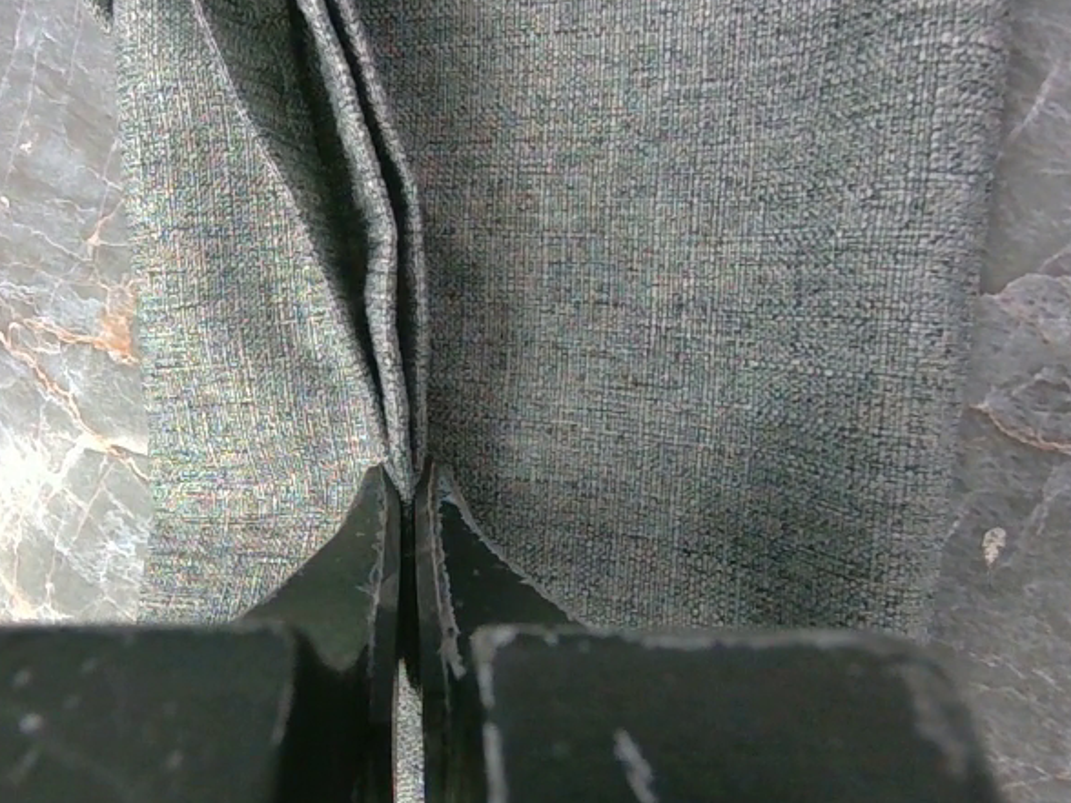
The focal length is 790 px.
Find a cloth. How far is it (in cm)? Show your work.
Pixel: (561, 195)
Opposite edges: (142, 294), (969, 294)
Size in the image = 969 - 142 = 827 px
Real size ≈ 14.8 cm
Distance = focal length × real size / size in the image = 790 × 14.8 / 827 = 14.1 cm
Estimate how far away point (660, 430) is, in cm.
13.9
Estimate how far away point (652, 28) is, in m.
0.134
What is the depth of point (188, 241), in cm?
15.9
